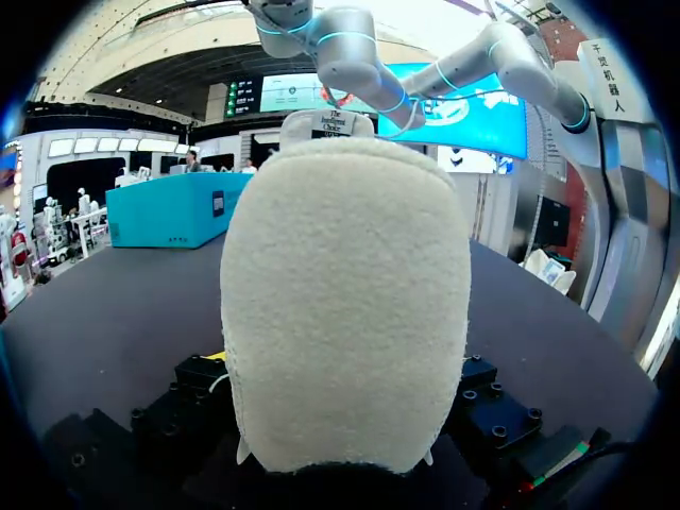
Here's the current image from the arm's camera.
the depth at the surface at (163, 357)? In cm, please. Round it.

Estimated at 12 cm.

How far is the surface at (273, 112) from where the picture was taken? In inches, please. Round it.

The depth is 191 in.

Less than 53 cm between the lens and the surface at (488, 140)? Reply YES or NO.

NO

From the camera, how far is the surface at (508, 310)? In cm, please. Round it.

About 21 cm from the camera.

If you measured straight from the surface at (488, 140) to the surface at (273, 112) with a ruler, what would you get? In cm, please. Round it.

roughly 566 cm

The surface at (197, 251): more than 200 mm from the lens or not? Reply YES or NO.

YES

